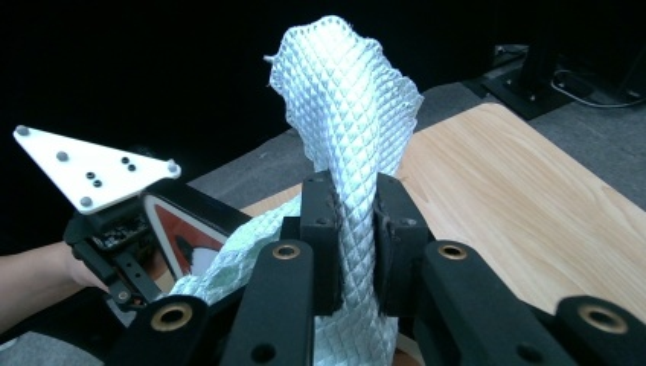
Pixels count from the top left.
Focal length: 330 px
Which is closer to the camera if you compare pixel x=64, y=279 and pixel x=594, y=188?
Pixel x=64, y=279 is closer to the camera.

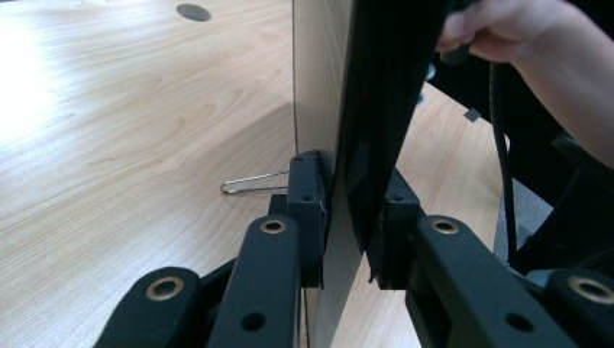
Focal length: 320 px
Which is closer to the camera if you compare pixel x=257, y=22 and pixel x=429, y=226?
Pixel x=429, y=226 is closer to the camera.

